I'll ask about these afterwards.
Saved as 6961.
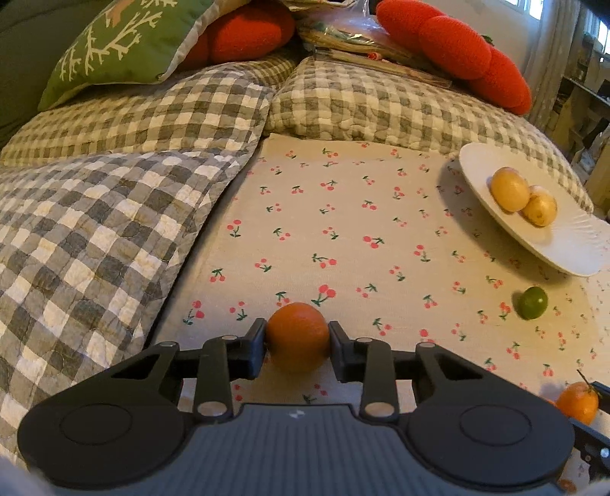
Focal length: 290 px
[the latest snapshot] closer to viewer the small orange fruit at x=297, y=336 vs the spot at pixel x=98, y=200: The small orange fruit at x=297, y=336
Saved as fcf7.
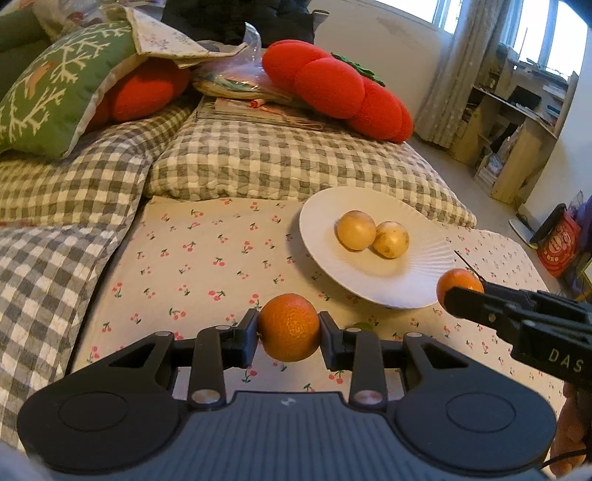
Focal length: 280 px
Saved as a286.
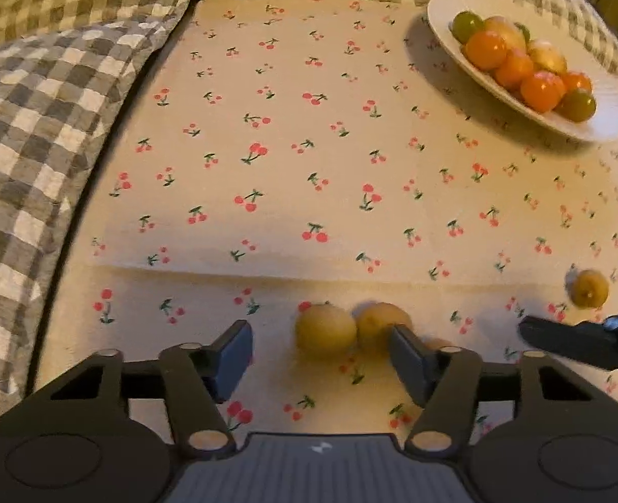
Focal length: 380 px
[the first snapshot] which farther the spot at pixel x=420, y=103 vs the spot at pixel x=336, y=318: The spot at pixel x=420, y=103
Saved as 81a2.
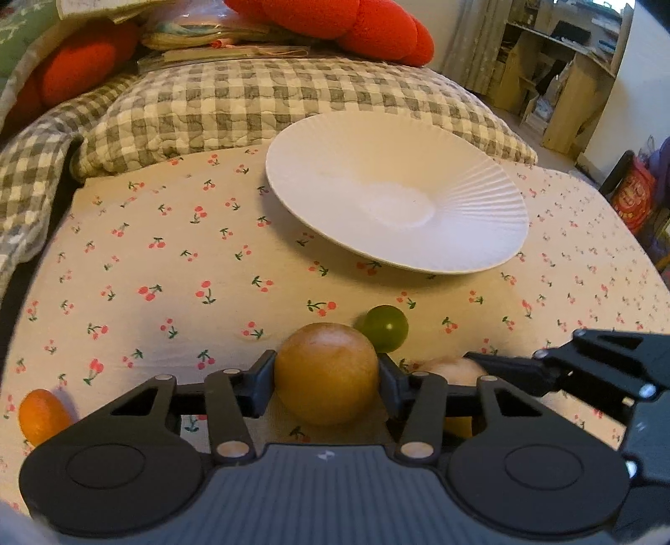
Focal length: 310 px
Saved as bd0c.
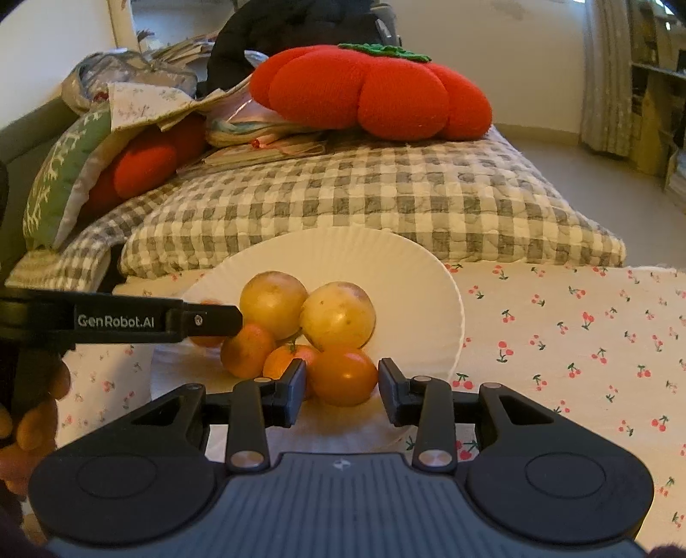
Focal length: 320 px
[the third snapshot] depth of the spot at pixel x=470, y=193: 9 inches
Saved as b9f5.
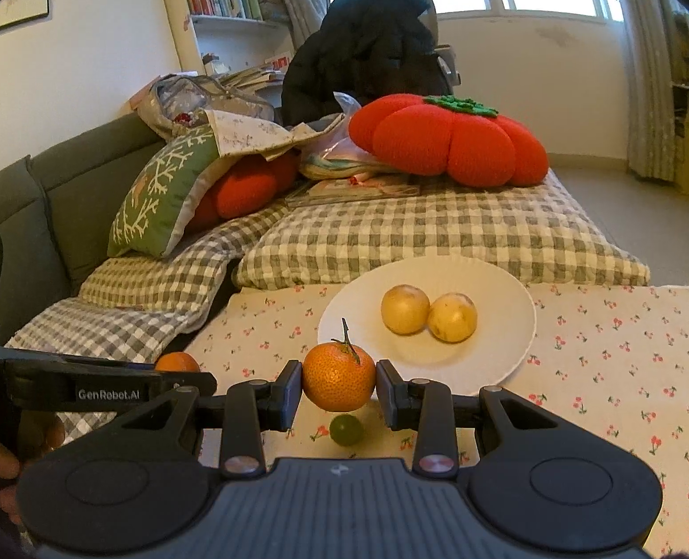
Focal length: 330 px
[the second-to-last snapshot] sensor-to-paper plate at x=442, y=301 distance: 8 inches
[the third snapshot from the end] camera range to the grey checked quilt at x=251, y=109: 11 inches
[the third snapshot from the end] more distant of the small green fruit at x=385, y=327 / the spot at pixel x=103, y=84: The spot at pixel x=103, y=84
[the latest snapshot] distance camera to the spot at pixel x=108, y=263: 27 inches
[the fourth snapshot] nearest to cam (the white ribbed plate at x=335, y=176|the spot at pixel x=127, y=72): The white ribbed plate at x=335, y=176
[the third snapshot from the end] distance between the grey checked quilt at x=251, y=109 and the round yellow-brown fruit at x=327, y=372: 11 inches
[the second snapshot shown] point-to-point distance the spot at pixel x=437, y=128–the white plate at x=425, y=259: 88 inches
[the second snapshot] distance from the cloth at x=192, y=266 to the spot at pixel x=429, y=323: 11 inches
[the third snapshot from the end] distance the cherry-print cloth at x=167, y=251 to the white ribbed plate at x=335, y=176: 6 inches
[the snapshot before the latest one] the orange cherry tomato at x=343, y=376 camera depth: 5 inches
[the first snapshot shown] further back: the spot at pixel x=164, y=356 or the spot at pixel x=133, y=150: The spot at pixel x=133, y=150
